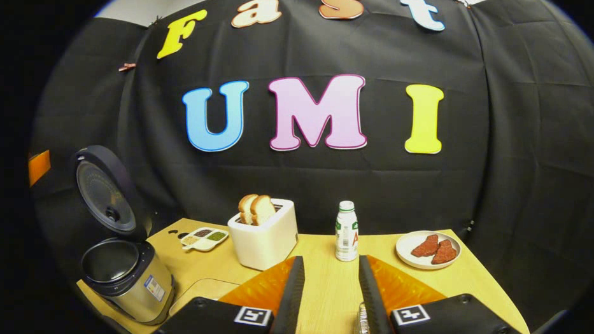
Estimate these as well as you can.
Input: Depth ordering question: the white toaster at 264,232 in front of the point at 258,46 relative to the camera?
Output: yes
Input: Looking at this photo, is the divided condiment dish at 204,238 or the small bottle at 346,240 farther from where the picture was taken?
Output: the divided condiment dish
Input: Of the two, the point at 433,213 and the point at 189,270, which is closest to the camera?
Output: the point at 189,270
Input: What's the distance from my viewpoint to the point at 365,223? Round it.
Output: ~76 cm
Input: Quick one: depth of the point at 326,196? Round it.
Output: ~77 cm
